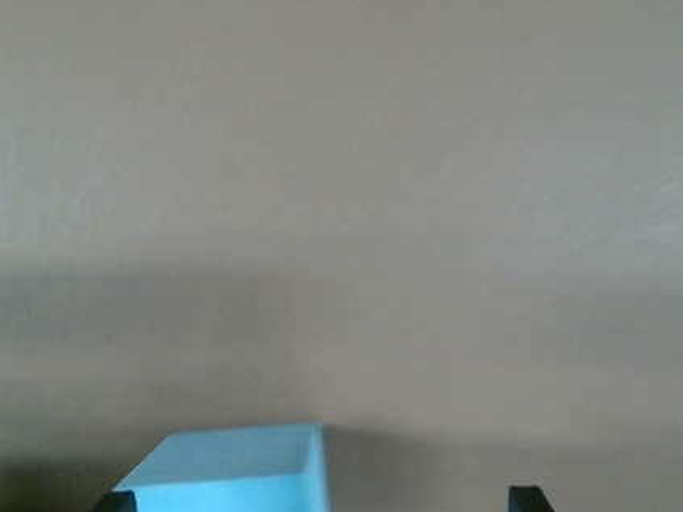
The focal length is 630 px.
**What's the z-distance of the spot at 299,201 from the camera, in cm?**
24.8 centimetres

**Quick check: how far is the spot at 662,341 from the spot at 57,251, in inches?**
9.6 inches

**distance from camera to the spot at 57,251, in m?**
0.253 metres

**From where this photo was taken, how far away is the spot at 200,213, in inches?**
9.8 inches

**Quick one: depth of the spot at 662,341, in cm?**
24.3 centimetres

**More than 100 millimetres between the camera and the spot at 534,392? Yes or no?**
yes

